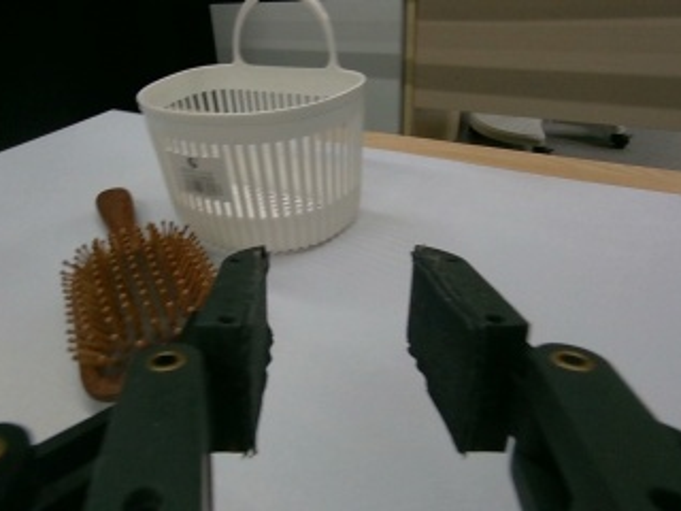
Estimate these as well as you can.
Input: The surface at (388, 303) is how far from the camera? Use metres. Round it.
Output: 0.27
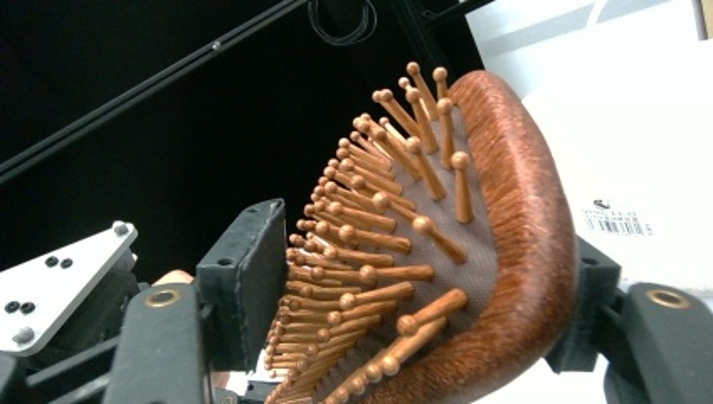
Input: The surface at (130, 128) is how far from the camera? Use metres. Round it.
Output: 1.10
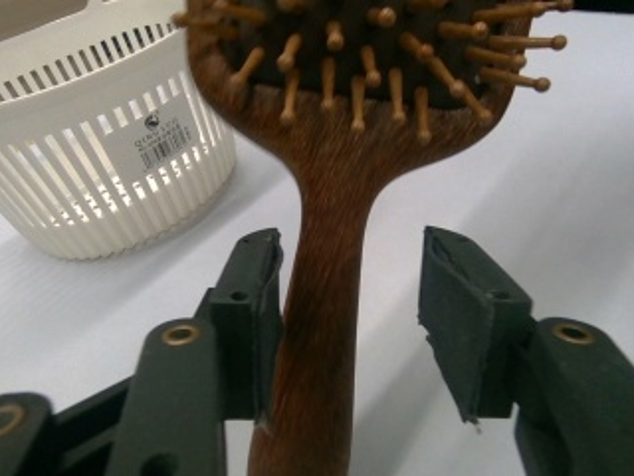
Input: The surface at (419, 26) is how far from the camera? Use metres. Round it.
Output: 0.08
